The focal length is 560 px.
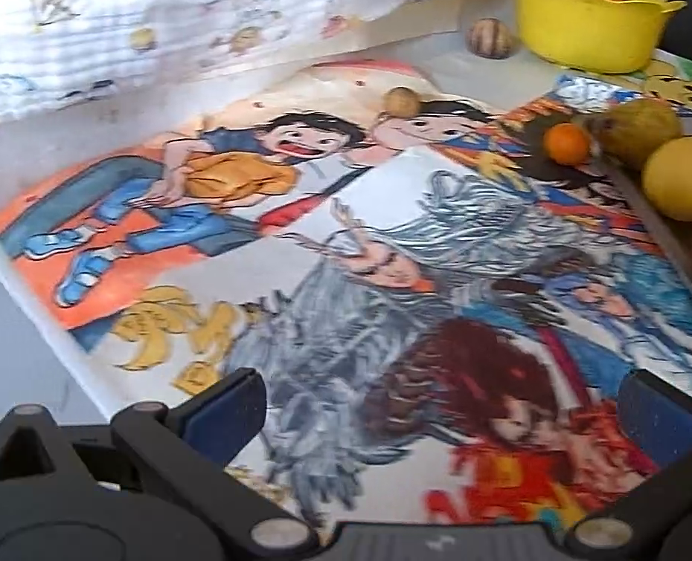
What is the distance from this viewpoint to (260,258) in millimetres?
265

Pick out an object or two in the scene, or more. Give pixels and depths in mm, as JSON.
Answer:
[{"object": "striped fruit", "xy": [492, 36], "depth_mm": 563}, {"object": "lemon", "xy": [690, 177], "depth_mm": 271}, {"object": "small brown fruit", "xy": [400, 102], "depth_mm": 413}, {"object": "small orange", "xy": [565, 144], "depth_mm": 351}, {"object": "yellow bowl", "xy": [586, 25], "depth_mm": 494}]

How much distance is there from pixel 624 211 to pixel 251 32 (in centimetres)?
27.3

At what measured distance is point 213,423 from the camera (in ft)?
0.379

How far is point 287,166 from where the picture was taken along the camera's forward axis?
353mm

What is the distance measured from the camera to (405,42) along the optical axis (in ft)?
1.736

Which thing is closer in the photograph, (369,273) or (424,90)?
(369,273)

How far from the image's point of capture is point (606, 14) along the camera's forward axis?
0.471 metres

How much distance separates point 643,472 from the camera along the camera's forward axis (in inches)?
6.45

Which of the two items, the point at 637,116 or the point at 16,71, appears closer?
the point at 16,71

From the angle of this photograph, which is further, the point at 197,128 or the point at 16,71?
the point at 197,128

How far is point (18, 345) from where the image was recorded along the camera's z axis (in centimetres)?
22.9

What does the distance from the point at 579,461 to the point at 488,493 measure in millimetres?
37

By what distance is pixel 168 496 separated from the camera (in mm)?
78

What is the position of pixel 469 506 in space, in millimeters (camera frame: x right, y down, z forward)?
(34, 67, 149)

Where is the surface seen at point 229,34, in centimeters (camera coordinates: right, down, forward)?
(-8.0, -15.6, 32.7)

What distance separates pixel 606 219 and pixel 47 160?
13.99 inches

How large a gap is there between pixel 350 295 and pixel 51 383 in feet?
0.460
